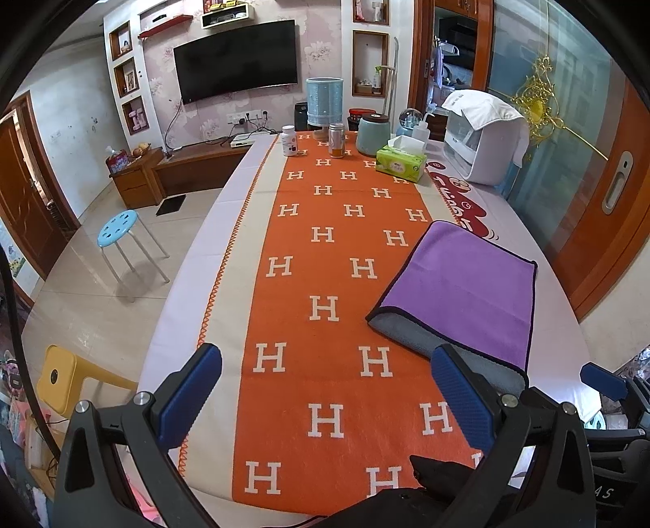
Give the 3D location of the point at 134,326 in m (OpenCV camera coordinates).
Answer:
(-1.148, 0.309, 1.173)

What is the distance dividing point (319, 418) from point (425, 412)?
14.2cm

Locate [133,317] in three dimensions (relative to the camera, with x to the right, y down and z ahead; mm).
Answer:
(-1186, 265, 1207)

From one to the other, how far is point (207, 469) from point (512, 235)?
0.79 meters

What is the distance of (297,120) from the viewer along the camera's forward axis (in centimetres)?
180.6

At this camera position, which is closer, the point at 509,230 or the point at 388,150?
the point at 509,230

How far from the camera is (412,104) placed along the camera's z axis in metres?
1.32

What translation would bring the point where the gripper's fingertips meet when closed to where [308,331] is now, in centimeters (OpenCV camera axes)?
(-2.2, 4.8, 23.2)

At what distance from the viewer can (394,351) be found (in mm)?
338

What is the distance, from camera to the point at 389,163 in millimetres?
640

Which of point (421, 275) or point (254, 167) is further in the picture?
point (254, 167)

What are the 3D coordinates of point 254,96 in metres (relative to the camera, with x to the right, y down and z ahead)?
(-0.609, -1.583, 1.738)

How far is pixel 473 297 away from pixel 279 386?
354mm

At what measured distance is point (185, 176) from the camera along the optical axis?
1919 mm

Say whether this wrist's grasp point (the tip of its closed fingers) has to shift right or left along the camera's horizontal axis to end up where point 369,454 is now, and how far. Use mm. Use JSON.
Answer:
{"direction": "right", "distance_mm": 57}

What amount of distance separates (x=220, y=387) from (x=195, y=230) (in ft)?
5.49

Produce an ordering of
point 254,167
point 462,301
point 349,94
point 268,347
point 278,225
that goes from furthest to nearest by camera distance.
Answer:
point 349,94, point 254,167, point 278,225, point 462,301, point 268,347

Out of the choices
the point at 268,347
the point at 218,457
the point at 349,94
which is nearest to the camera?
the point at 218,457

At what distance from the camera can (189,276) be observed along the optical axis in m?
0.43

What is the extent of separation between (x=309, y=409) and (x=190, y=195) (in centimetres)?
230.5

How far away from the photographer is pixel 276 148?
817 millimetres

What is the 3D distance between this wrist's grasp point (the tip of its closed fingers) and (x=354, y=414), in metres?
0.21

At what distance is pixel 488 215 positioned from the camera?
557 millimetres

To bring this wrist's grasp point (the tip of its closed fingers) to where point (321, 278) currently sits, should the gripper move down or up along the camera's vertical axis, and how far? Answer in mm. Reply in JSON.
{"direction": "up", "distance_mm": 30}

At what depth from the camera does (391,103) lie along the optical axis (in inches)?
64.70

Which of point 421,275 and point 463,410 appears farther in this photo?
point 421,275

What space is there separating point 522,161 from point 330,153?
65.3cm
